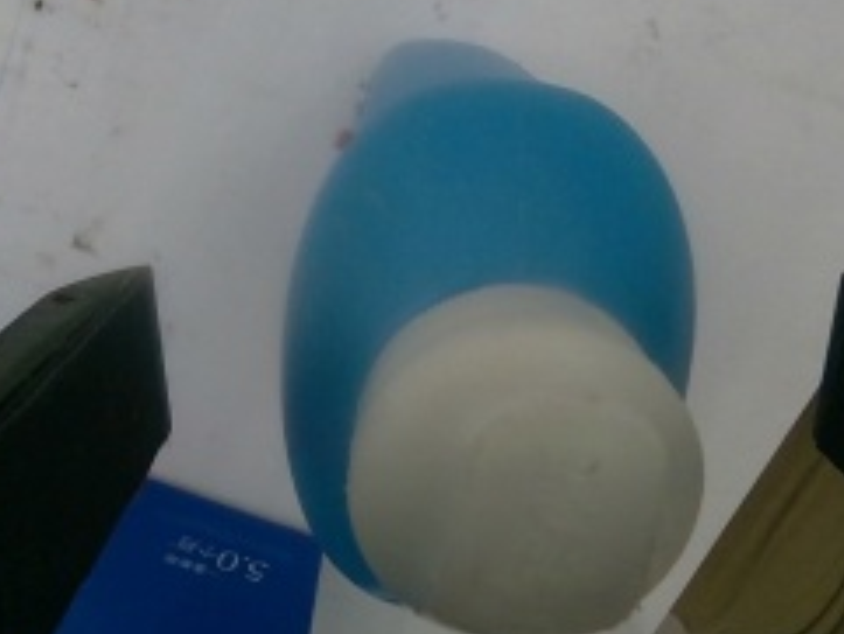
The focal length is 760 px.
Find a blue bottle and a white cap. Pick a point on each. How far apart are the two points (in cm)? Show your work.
Blue bottle: at (492, 436), depth ≈ 6.0 cm
White cap: at (523, 478), depth ≈ 6.0 cm
Offset across the image ≈ 0.4 cm
Depth offset = 6.0 − 6.0 = 0.0 cm
Total distance = √(offset across the image² + depth offset²) = √(0.4² + 0.0²) = 0.4 cm
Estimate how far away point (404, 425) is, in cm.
6.5
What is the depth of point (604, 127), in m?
0.089
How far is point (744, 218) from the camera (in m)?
0.255
